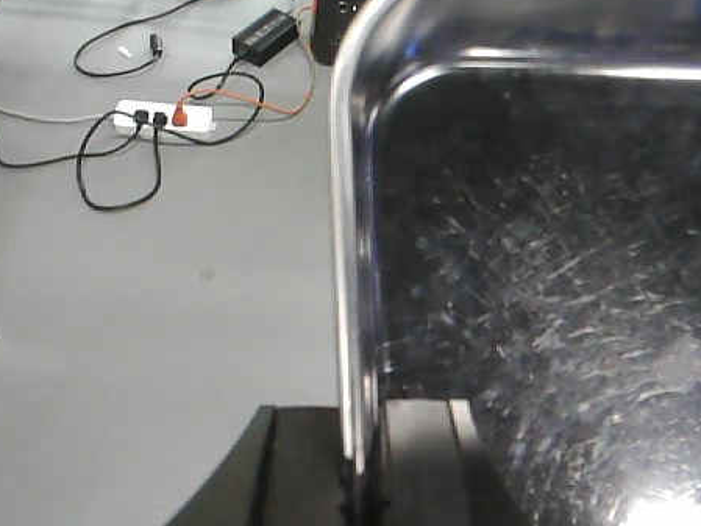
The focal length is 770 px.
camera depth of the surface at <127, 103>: 1.709 m.
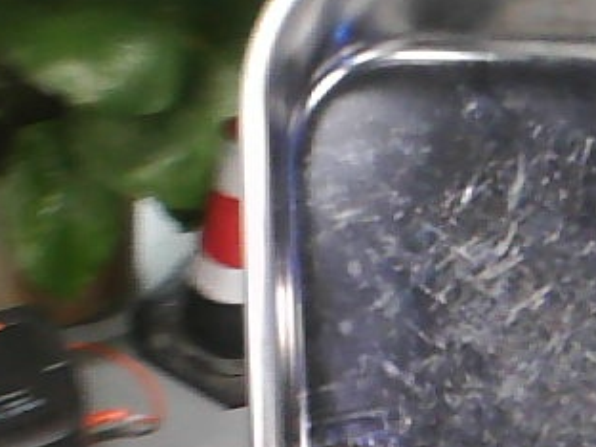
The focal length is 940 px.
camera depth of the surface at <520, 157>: 0.183 m.
